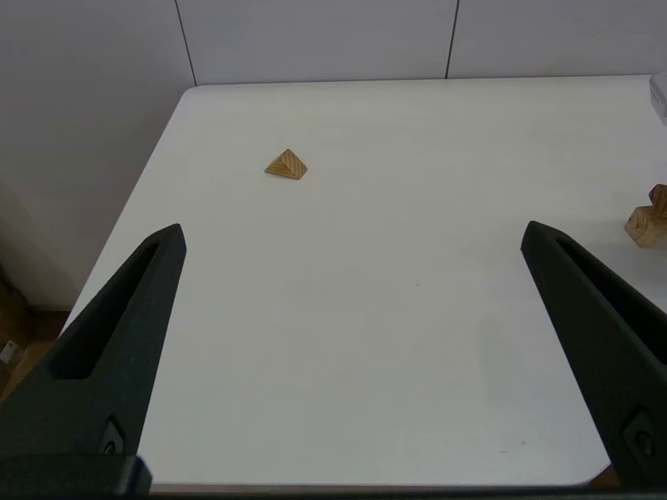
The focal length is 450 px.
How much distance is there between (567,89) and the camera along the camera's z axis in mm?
683

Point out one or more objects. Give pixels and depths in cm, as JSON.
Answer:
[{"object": "small tan wedge", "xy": [286, 165], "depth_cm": 53.2}, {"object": "arch", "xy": [644, 227], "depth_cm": 43.5}, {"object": "table", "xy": [363, 333], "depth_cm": 37.8}]

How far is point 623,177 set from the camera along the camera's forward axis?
1.735 ft

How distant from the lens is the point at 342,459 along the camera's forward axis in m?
0.305

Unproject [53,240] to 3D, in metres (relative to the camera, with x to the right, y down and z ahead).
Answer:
(-0.639, -0.021, 1.006)

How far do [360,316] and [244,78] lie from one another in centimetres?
48.8

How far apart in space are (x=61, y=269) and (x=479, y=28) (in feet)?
3.403

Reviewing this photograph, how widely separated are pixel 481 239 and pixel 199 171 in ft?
1.106

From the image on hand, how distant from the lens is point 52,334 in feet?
3.964

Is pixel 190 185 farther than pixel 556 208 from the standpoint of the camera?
Yes

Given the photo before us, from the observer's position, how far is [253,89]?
69.2 centimetres

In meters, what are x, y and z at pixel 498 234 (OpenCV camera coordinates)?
(0.169, -0.016, 0.461)

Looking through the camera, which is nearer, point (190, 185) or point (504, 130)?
point (190, 185)

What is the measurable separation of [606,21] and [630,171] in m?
0.271

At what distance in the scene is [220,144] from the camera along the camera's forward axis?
1.925ft

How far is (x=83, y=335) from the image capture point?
79 millimetres

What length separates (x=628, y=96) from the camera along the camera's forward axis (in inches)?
26.27

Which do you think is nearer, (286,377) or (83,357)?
(83,357)
